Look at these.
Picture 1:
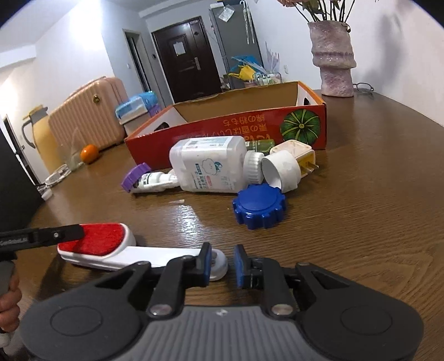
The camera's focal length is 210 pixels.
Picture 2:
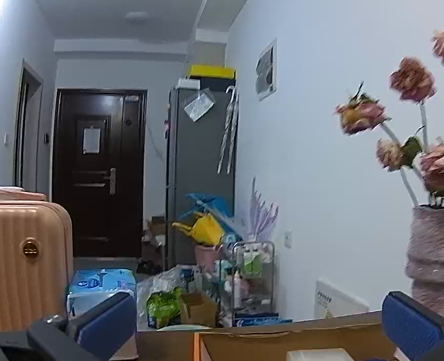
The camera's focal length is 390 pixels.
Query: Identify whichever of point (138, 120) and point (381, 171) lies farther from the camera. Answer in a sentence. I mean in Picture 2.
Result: Comparing point (381, 171) and point (138, 120), the more distant object is point (138, 120).
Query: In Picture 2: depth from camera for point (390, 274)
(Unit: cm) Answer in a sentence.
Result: Judging by eye, point (390, 274) is 116.1 centimetres from the camera.
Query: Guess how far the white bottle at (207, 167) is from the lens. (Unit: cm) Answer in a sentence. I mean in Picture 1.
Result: The white bottle at (207, 167) has a depth from the camera of 22.6 centimetres.
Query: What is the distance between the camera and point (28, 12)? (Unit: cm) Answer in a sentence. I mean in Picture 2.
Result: Point (28, 12) has a depth from the camera of 312.5 centimetres.
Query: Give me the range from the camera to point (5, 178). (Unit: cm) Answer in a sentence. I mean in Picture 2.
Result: Along the camera's viewing axis, point (5, 178) is 302.6 centimetres out.
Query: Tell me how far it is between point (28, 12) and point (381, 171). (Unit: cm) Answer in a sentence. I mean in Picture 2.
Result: The distance from point (28, 12) to point (381, 171) is 345.9 centimetres.
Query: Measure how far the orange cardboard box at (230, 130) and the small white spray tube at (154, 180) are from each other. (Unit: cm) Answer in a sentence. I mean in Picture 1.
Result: Measured point to point, the orange cardboard box at (230, 130) and the small white spray tube at (154, 180) are 12.9 centimetres apart.
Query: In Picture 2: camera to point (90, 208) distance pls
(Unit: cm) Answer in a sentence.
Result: From where the picture was taken, point (90, 208) is about 470.3 centimetres away.
